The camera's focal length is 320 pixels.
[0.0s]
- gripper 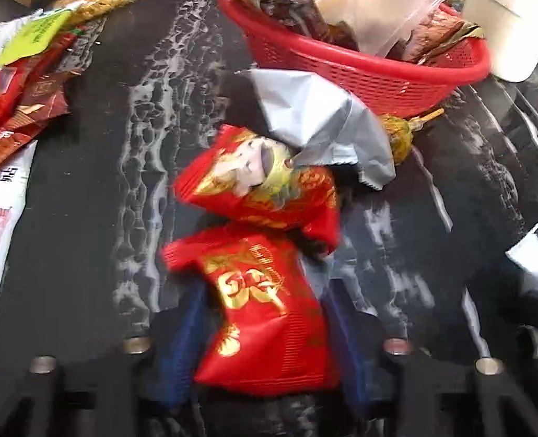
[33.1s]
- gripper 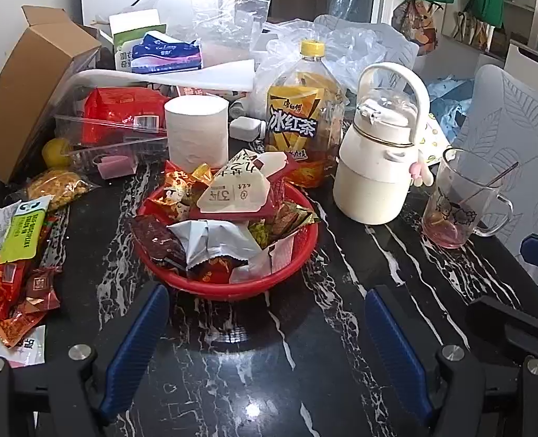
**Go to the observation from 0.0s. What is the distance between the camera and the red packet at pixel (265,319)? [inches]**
3.9

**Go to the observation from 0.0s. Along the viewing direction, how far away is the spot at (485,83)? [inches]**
9.1

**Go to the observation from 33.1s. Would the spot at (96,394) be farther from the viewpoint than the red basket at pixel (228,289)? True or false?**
False

